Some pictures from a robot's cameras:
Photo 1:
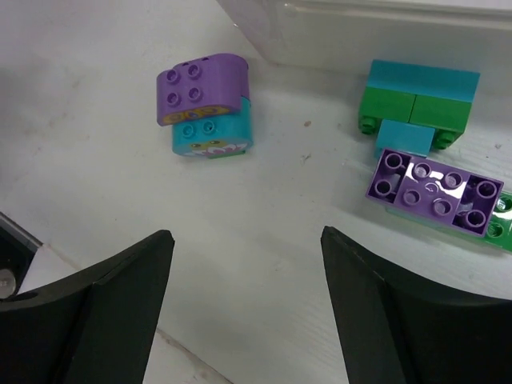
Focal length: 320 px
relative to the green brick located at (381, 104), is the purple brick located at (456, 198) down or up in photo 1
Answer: down
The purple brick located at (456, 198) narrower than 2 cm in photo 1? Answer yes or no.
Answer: no
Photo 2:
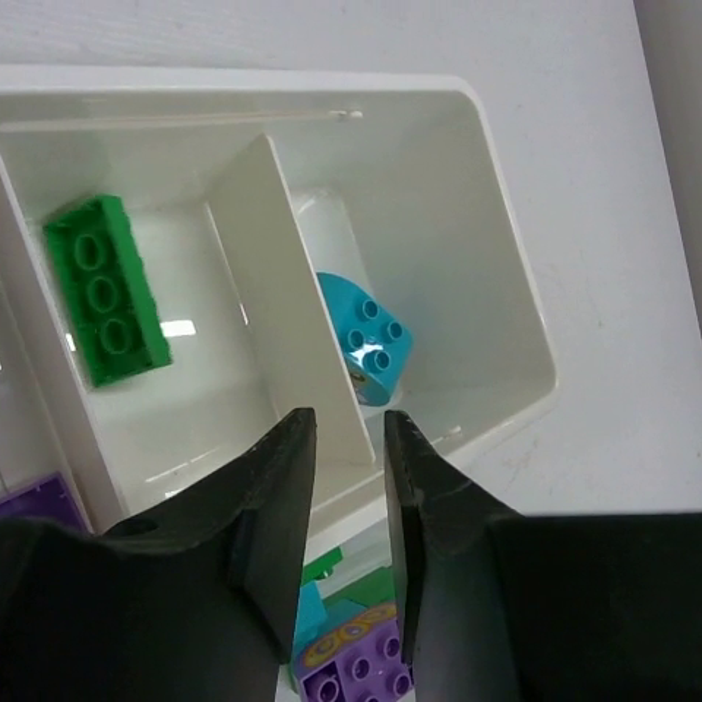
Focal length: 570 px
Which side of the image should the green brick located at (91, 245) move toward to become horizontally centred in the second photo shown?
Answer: right
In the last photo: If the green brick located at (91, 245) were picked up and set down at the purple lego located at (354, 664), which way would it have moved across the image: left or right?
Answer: right
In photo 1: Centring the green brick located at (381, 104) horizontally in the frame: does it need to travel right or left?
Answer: left
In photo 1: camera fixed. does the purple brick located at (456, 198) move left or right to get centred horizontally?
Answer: left
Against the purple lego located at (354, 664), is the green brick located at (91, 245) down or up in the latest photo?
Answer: up
